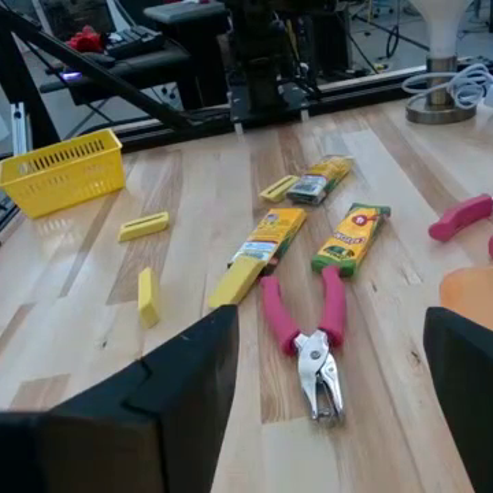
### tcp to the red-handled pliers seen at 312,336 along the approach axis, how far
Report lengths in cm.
16.1 centimeters

